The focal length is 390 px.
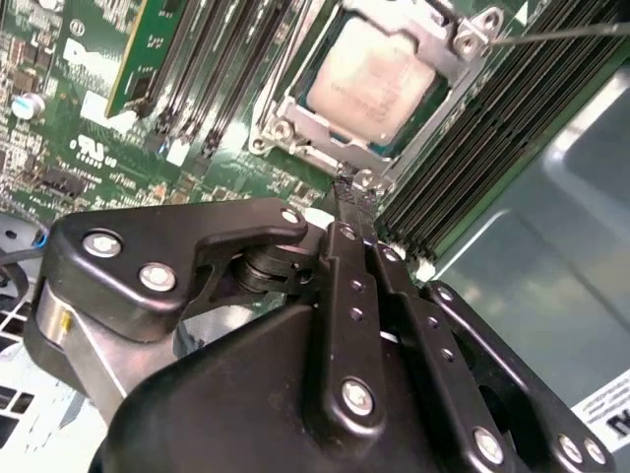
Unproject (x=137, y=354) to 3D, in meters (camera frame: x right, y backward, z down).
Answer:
(-0.031, -0.068, 0.021)

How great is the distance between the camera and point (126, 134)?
17.4 centimetres

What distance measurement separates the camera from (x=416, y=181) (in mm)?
191

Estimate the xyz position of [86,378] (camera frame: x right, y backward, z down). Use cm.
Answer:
(-4.1, -6.9, 2.6)

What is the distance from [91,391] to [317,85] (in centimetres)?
13.3

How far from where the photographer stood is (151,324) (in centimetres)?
6.7

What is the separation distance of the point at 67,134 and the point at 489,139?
7.62 inches

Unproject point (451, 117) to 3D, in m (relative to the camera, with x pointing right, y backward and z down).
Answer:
(0.063, -0.176, -0.053)

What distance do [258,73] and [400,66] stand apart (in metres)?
0.058

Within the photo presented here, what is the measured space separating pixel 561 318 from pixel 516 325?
0.064 ft

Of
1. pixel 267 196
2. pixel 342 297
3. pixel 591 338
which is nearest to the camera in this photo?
pixel 342 297

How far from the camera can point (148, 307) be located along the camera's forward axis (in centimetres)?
6.5

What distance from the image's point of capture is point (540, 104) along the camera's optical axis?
0.572 ft

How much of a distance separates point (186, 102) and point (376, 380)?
141 millimetres

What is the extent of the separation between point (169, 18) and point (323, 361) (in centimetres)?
13.2

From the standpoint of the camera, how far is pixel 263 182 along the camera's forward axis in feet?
0.625

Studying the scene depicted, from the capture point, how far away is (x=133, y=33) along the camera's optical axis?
0.123m

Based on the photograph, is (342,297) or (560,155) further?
(560,155)

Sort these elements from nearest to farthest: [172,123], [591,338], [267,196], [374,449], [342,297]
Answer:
[374,449] < [342,297] < [591,338] < [172,123] < [267,196]

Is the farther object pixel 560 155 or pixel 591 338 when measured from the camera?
pixel 560 155

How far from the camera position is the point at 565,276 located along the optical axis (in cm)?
15.4

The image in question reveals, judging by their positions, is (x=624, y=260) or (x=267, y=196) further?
(x=267, y=196)

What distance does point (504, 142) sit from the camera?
0.181 meters
